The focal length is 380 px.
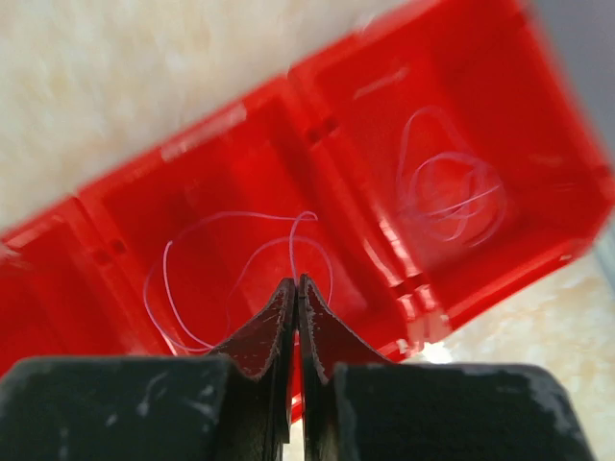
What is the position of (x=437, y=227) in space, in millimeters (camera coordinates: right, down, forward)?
(92, -5, 264)

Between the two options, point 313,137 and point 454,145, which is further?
point 454,145

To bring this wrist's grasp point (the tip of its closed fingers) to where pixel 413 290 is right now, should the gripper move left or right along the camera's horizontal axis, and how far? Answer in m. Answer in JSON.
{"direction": "right", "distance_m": 0.057}

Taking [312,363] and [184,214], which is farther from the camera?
[184,214]

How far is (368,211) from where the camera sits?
7.34 inches

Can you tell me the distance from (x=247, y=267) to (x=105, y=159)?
0.124 meters

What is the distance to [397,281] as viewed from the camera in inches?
7.39

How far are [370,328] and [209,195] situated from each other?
14.2cm

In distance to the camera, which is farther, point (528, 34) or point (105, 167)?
point (105, 167)

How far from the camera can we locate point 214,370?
3.3 cm

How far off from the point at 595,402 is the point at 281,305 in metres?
0.299

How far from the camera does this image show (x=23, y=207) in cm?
25.9

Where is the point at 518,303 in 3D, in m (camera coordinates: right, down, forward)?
(0.155, 0.051, 0.273)

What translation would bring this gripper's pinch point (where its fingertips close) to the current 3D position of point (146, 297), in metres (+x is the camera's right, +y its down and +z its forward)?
(-0.076, 0.011, 0.036)

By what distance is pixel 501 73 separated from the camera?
0.205 meters

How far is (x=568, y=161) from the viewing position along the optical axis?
0.199 m

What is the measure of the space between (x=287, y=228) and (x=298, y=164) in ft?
0.190

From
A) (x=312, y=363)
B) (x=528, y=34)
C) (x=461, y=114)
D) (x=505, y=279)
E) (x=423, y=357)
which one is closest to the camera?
(x=312, y=363)

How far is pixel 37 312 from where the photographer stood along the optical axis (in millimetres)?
256

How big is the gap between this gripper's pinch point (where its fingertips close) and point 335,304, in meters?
0.123

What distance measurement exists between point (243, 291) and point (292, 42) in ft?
0.579

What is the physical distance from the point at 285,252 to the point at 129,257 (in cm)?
10.7

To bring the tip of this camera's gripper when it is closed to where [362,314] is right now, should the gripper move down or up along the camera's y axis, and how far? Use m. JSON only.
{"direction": "down", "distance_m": 0.037}

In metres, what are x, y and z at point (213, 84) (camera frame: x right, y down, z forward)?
(-0.065, -0.103, 0.260)

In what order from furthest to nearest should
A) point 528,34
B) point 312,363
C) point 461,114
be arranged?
point 461,114, point 528,34, point 312,363

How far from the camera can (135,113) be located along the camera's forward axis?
10.22 inches

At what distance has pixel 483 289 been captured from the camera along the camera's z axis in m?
0.226
